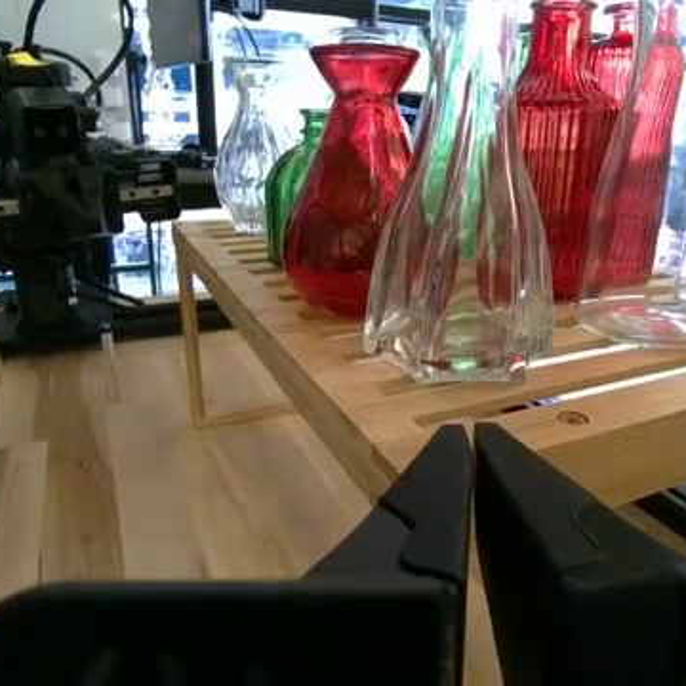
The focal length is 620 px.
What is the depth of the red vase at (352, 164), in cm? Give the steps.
Actual span ≈ 10.3 cm
Edges: (332, 312), (369, 44)
Span in pixels = √((369 − 332)² + (312 − 44)²) = 271 px
Depth = focal length × actual span ÷ span in pixels = 620 × 10.3 ÷ 271 = 23.6 cm
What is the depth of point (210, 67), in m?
1.37
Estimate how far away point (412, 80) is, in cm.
24.2
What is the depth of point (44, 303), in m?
0.65
